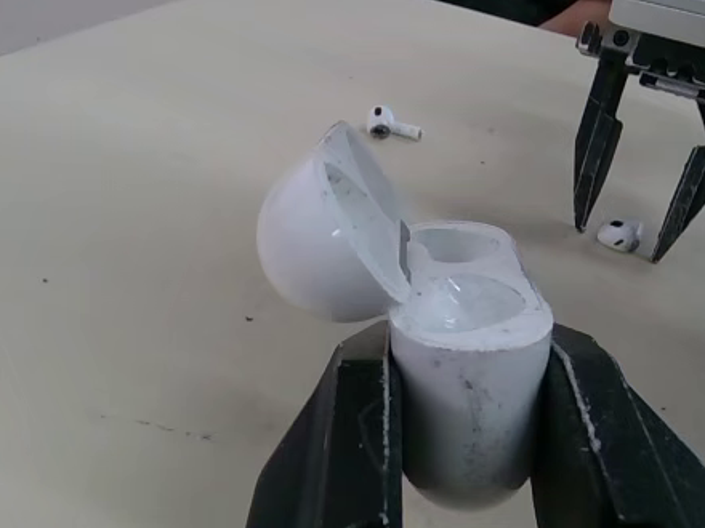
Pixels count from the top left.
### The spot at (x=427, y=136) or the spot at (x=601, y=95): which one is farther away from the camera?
the spot at (x=427, y=136)

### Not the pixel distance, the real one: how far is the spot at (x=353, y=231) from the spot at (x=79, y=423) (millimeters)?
around 116 millimeters

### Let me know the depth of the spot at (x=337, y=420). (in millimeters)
around 69 millimeters

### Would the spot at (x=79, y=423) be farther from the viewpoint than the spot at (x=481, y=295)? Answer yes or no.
yes

